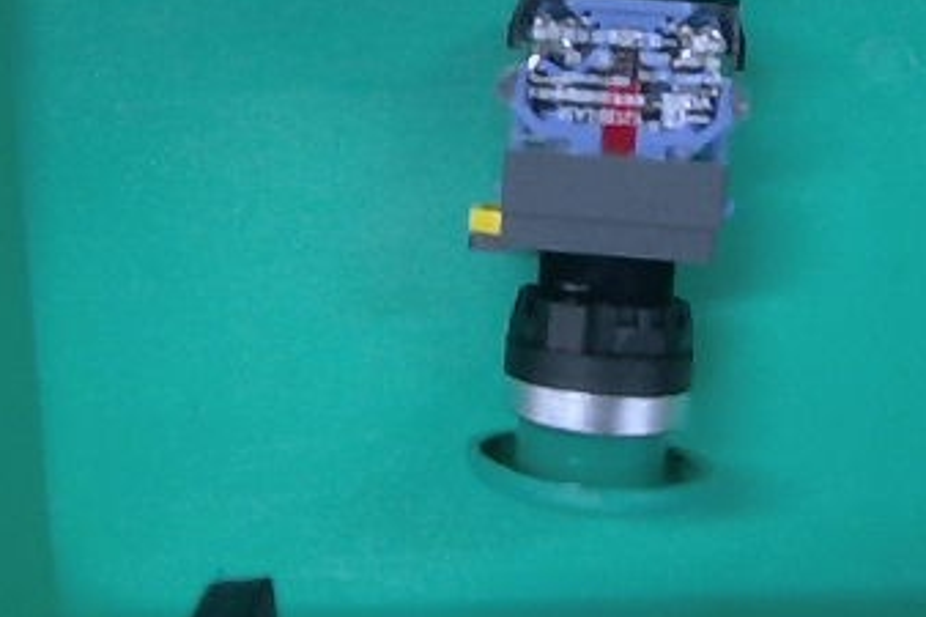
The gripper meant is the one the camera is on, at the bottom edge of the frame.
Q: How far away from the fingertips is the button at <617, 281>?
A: 0.048 metres
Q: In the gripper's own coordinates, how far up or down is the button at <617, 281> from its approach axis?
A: up: 0.036 metres
